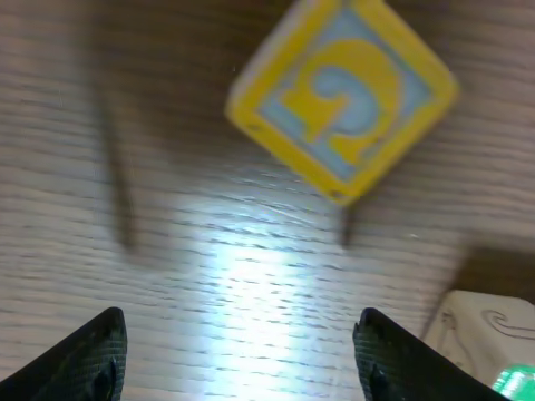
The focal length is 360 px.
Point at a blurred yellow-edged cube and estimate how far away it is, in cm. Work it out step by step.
Position in the image: (341, 95)
Endpoints: (274, 154), (405, 23)
Span in pixels = √((405 - 274)² + (154 - 23)²) = 185 px
True span ≈ 3.0 cm
Depth = focal length · true span / span in pixels = 360 · 3.0 / 185 = 5.8 cm
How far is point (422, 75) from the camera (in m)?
0.061
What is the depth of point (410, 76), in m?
0.061
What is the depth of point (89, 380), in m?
0.079
